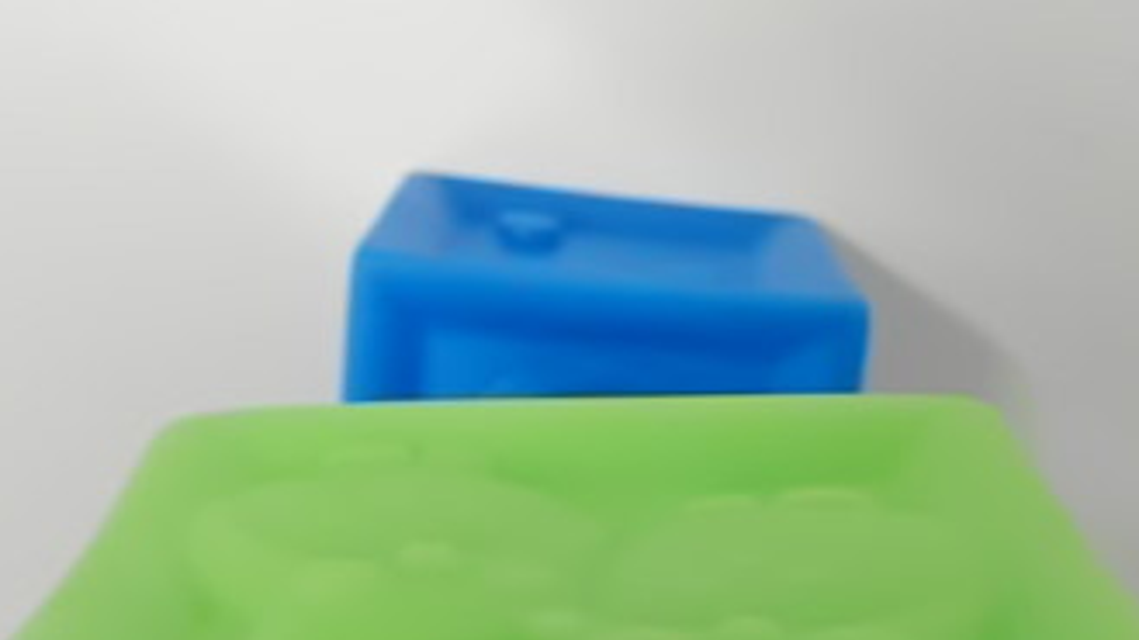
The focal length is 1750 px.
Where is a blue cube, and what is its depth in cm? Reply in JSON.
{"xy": [493, 292], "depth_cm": 17.9}
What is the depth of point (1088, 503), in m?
0.239
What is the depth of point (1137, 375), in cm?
23.4
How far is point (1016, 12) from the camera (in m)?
0.221
